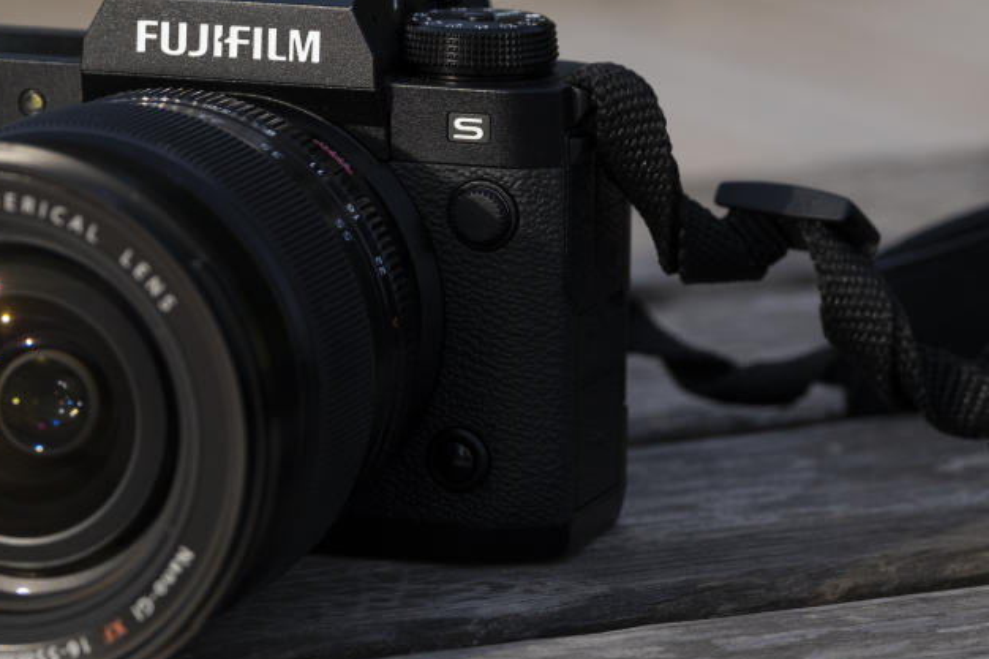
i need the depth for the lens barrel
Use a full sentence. The range from the camera to the lens barrel is 55.7 cm.
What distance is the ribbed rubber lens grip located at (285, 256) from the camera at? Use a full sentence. Relative to the camera, the ribbed rubber lens grip located at (285, 256) sits at a depth of 54.5 cm.
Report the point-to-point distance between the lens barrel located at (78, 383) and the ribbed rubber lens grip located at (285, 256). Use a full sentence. The lens barrel located at (78, 383) and the ribbed rubber lens grip located at (285, 256) sit about 3.8 cm from each other.
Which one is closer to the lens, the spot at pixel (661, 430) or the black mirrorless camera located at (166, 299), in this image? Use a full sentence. In the comparison between the spot at pixel (661, 430) and the black mirrorless camera located at (166, 299), the closer to the camera is the black mirrorless camera located at (166, 299).
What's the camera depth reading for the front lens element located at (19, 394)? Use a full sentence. Seen from the camera, the front lens element located at (19, 394) lies at a depth of 56.3 cm.
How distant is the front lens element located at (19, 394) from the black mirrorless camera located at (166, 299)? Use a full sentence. The black mirrorless camera located at (166, 299) and the front lens element located at (19, 394) are 5.0 cm apart.
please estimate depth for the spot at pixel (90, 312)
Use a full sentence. The distance between the lens and the spot at pixel (90, 312) is 54.2 cm.
